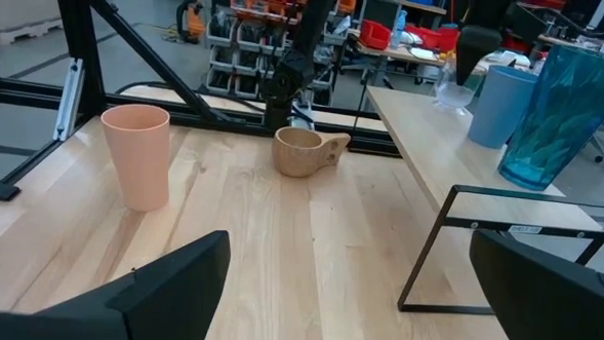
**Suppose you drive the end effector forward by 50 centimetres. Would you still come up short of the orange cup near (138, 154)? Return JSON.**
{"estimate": false}

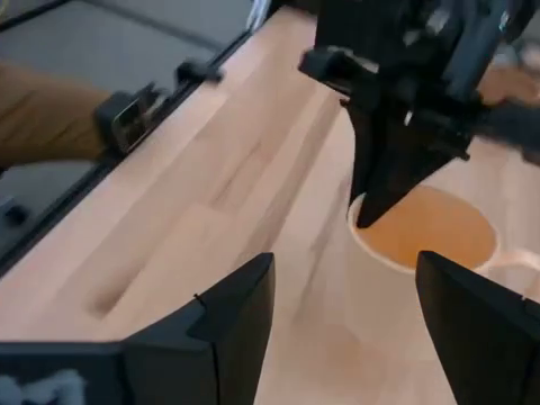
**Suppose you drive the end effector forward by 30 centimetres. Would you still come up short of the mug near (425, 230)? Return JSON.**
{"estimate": false}

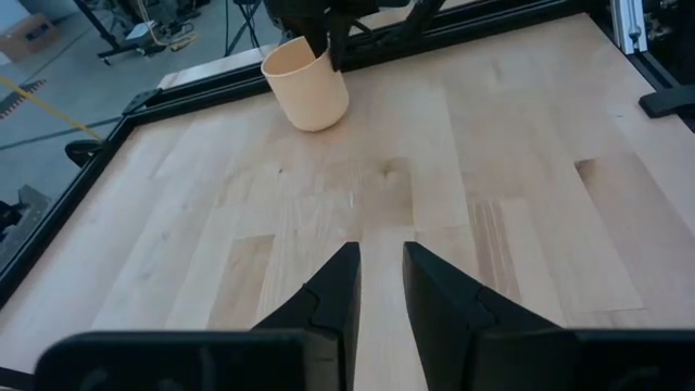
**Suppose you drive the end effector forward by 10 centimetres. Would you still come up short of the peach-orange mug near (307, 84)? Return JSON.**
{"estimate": true}

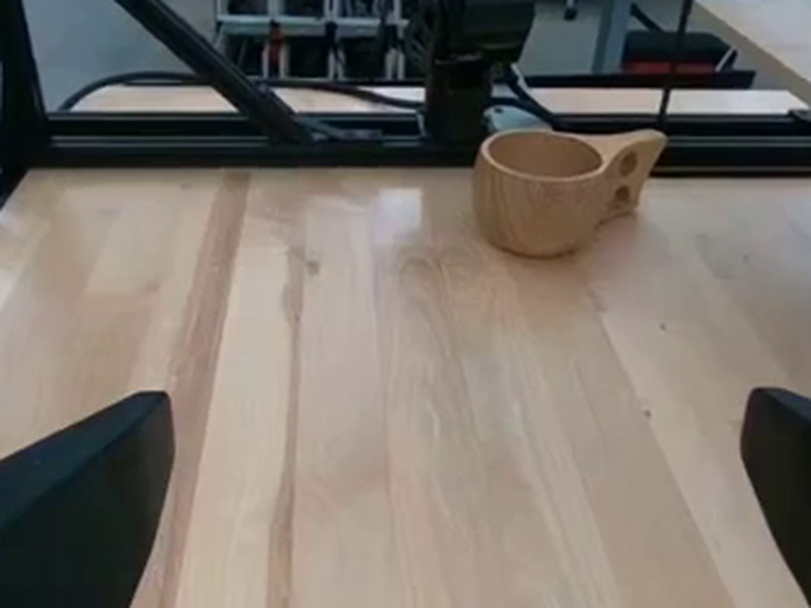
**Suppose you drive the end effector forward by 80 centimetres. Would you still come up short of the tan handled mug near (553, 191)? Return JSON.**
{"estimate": false}

